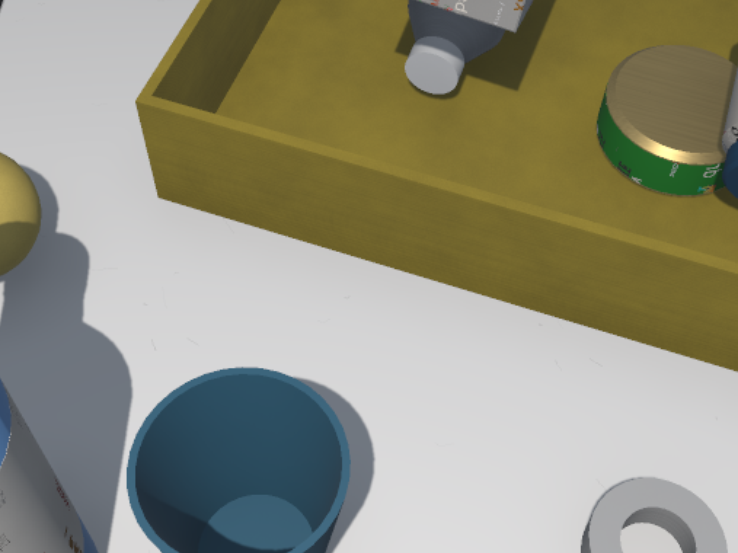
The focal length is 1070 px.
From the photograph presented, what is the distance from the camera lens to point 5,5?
25.39 inches

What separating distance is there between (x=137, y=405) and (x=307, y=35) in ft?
0.822

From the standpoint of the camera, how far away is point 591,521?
0.456 meters

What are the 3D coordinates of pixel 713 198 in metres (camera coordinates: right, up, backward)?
(0.185, 0.042, -0.572)

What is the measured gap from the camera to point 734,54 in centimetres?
63.1

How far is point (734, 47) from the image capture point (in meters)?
0.634

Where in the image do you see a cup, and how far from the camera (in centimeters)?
(240,485), 46.7 centimeters

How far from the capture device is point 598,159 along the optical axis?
1.920 ft

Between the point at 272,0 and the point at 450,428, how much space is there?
28.7 centimetres

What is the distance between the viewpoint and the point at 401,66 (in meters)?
0.620

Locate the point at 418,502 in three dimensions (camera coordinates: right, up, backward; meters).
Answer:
(0.022, -0.101, -0.479)

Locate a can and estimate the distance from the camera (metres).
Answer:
[668, 118], 0.556 metres

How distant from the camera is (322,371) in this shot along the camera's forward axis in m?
0.514

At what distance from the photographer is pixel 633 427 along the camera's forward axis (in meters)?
0.501

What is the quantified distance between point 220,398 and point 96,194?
0.198m
